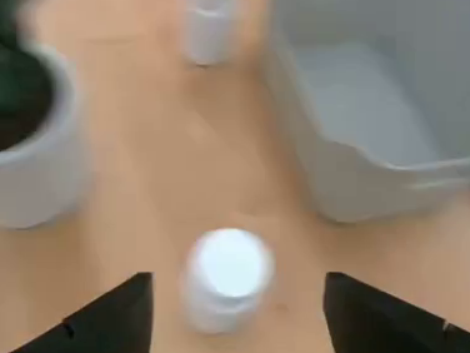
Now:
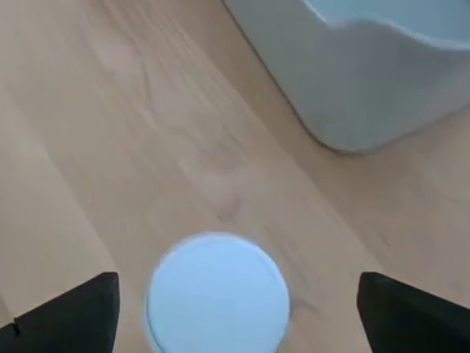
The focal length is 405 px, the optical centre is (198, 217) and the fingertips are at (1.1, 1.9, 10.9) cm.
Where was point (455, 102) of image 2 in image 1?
[409, 202]
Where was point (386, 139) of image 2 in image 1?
[363, 218]
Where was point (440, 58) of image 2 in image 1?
[387, 173]
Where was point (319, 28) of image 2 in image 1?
[320, 141]
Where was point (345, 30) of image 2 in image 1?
[334, 147]
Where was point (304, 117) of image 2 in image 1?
[311, 192]
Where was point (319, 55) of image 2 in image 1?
[320, 157]
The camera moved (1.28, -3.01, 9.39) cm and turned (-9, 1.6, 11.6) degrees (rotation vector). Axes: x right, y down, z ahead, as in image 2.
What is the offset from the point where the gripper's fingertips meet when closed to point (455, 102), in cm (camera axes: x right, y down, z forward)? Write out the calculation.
Same point in image 1: (409, 202)
Lens distortion: small
Corrected for the turn = (409, 202) rotated by (9, -1.6, -11.6) degrees = (386, 97)
Disparity in x = 386 − 455 = -69 px
Pixels from centre = 386 − 198 = 188 px
Depth = (focal length × move right − pixels from centre × move ahead) ÷ disparity = (405 × 1.28 − 188 × 9.39) ÷ (-69) = (518.4 − 1765.32) ÷ (-69) = -1246.92 ÷ (-69) = 18.1 cm
Right of the camera = (x − centre x) × depth ÷ focal length = (455 − 198) × 18.1 ÷ 405 = 11.5 cm
Down from the camera = (y − centre y) × depth ÷ focal length = (102 − 217) × 18.1 ÷ 405 = -5.1 cm
From the fingertips = (right, down, depth) − fingertips = (11.5, -5.1, 18.1) − (1.1, 1.9, 10.9) = (10.4, -7.0, 7.2) cm
Between the fingers? no
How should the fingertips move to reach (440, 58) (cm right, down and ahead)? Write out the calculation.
Same point in image 1: (387, 173)
Lens distortion: small
Corrected for the turn = (387, 173) rotated by (9, -1.6, -11.6) degrees = (361, 71)
Disparity in x = 361 − 440 = -79 px
Pixels from centre = 361 − 198 = 163 px
Depth = (focal length × move right − pixels from centre × move ahead) ÷ disparity = (405 × 1.28 − 163 × 9.39) ÷ (-79) = (518.4 − 1530.57) ÷ (-79) = -1012.17 ÷ (-79) = 12.8 cm
Right of the camera ≈ 7.8 cm
Down from the camera ≈ -5.1 cm
From the fingertips = (right, down, depth) − fingertips = (7.8, -5.1, 12.8) − (1.1, 1.9, 10.9) = (6.7, -7.0, 1.9) cm
Between the fingers? no
